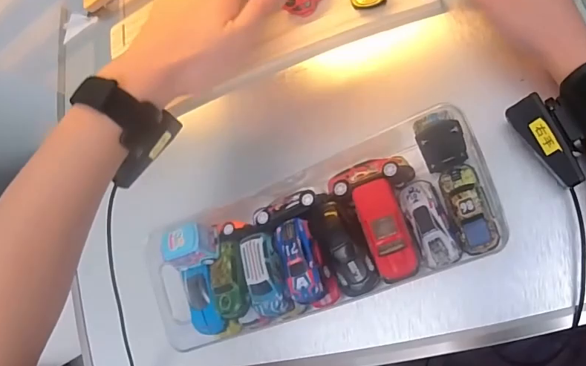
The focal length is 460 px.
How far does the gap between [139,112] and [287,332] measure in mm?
208

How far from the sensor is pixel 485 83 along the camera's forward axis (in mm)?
333

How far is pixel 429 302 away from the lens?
0.32m

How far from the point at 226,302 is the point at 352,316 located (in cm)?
9.9

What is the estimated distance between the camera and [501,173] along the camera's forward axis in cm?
31.6

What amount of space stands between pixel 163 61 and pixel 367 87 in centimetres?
16.9

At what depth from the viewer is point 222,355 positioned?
0.39 metres

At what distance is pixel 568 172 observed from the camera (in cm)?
26.9

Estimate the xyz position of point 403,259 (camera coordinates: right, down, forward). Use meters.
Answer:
(0.074, 0.051, 0.297)

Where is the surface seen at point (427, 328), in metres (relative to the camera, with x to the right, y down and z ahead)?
(0.101, 0.108, 0.321)

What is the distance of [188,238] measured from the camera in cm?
33.8

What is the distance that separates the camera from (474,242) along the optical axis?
11.75 inches

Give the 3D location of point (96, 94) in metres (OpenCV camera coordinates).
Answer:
(-0.131, -0.063, 0.284)

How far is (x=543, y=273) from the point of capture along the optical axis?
0.963 feet

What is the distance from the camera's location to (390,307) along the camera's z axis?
1.098 feet
